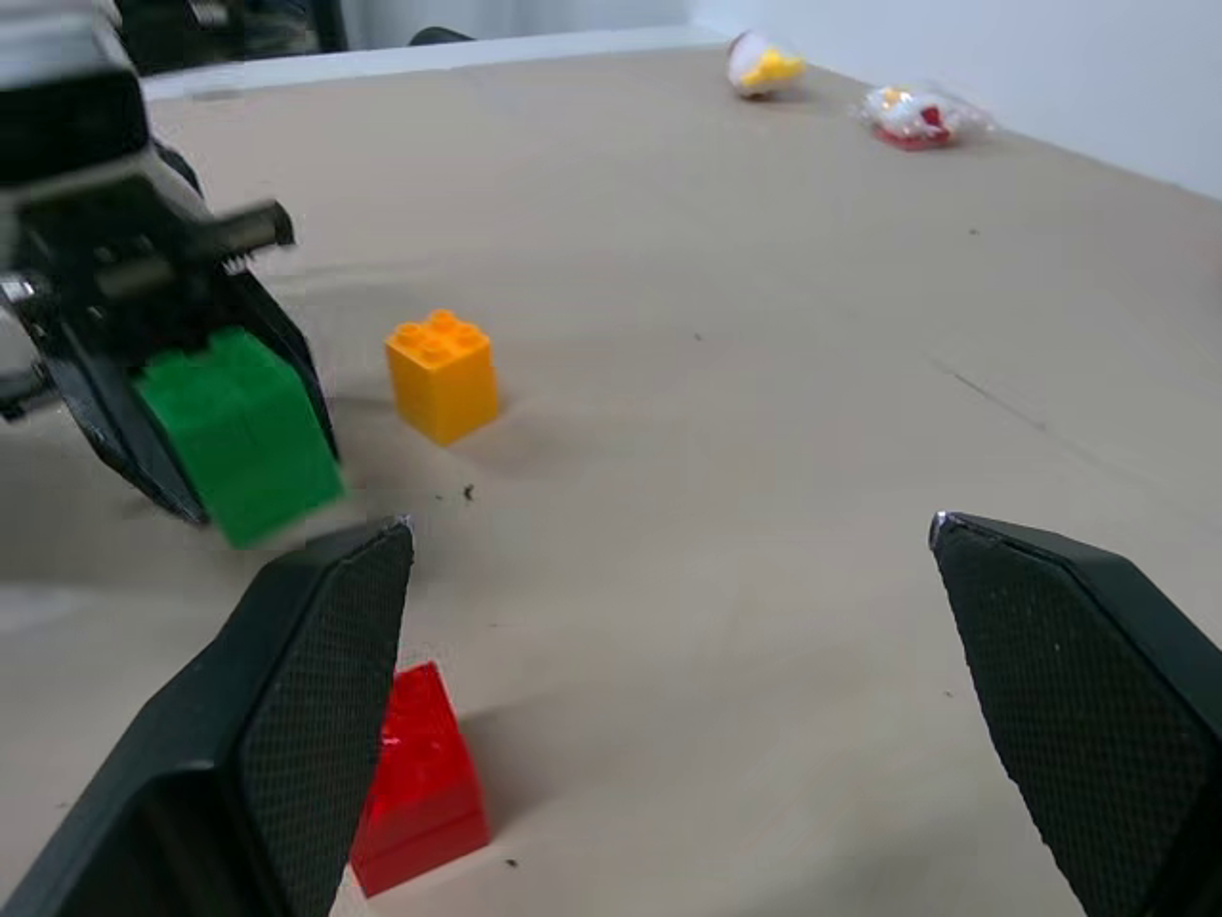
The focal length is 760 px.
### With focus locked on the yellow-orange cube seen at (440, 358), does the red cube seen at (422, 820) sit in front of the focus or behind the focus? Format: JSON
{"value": "in front of the focus"}

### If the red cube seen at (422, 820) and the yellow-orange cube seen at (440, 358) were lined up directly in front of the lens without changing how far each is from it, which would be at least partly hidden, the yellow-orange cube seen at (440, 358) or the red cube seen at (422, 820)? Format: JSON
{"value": "the yellow-orange cube"}

